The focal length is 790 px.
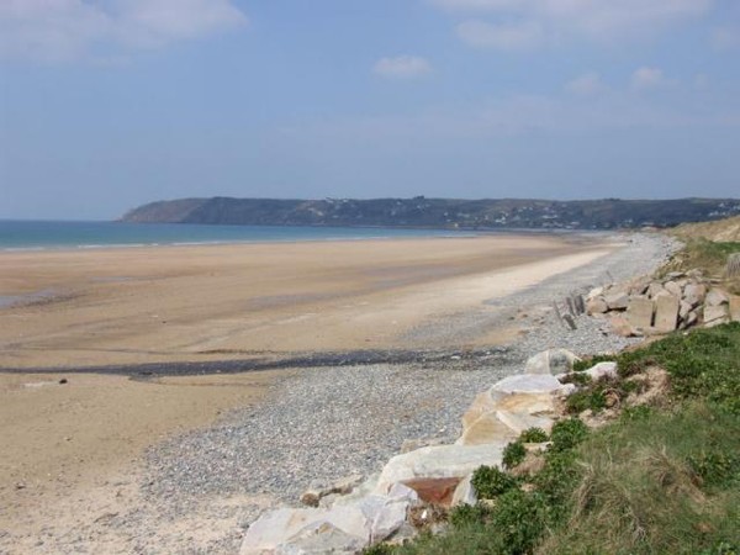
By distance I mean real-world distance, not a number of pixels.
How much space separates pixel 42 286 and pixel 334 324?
56.2ft

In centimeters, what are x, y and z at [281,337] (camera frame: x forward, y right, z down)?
(1944, -217, 147)

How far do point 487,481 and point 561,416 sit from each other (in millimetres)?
2423

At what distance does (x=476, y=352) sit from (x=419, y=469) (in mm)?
9791

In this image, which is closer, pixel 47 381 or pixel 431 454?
pixel 431 454

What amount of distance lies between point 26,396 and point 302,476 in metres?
6.87

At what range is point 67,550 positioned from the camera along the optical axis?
7316 mm

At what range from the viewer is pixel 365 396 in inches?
499

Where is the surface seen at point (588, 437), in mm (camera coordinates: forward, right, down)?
(6746, 1868, 1363)

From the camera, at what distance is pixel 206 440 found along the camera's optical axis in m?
10.6

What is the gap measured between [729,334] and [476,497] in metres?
6.93

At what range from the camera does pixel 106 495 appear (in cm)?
872

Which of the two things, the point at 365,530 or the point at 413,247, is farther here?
the point at 413,247

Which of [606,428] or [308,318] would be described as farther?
[308,318]

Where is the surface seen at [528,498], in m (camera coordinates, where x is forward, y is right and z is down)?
(5.52, 1.11, 1.55)

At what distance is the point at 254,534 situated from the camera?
21.4ft

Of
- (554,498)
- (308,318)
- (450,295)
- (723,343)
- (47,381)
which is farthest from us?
(450,295)

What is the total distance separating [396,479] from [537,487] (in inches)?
56.5

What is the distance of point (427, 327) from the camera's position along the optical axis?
66.4 ft

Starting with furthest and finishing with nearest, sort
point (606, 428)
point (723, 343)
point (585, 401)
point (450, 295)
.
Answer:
point (450, 295), point (723, 343), point (585, 401), point (606, 428)

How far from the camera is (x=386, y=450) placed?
9.61 m

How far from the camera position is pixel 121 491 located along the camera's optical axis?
881 centimetres

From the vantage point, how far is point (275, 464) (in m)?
9.42
